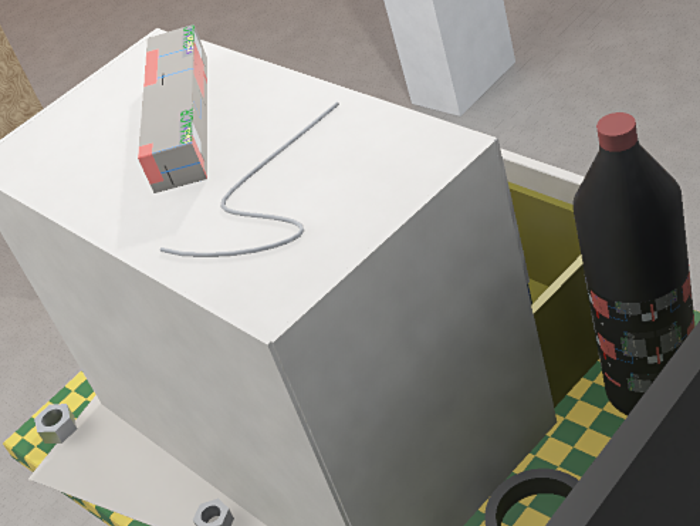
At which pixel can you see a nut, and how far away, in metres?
(217, 525), 1.122 metres

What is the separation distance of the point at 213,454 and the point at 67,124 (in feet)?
1.108

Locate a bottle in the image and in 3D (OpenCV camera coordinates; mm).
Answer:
[632, 260], at (231, -2, 975)

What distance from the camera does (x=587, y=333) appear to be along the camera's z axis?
113.6 cm

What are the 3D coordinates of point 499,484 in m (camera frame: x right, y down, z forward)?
(0.136, 0.202, 1.093)

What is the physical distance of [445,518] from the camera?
104.7cm

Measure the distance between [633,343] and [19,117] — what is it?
1932 millimetres

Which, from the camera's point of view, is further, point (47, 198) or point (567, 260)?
point (567, 260)

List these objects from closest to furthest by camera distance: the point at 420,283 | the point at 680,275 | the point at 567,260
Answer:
1. the point at 420,283
2. the point at 680,275
3. the point at 567,260

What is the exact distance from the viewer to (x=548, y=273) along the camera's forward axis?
124.0cm

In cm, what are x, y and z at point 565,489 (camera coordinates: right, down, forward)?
(19.1, 20.1, 105.9)

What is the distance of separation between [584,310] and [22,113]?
1.850 meters

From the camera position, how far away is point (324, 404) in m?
0.874

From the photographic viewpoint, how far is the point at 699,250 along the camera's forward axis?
8.206 feet

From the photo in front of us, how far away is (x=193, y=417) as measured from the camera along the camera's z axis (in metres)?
1.068

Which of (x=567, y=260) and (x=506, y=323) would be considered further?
(x=567, y=260)

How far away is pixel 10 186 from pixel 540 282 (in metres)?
0.556

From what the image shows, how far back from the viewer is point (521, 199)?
3.901 ft

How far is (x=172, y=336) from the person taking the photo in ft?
3.139
